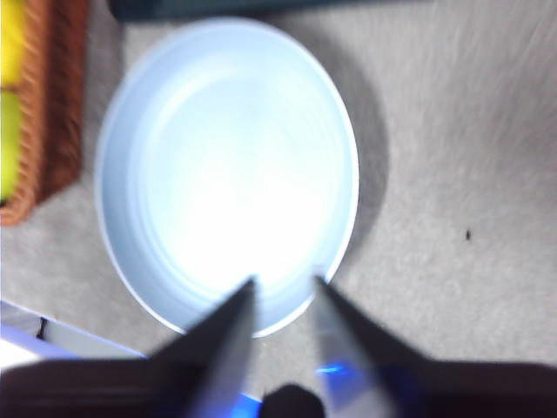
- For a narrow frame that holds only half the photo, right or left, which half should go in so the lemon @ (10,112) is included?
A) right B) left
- B)
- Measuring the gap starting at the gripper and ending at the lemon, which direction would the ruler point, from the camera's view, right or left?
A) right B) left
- B)
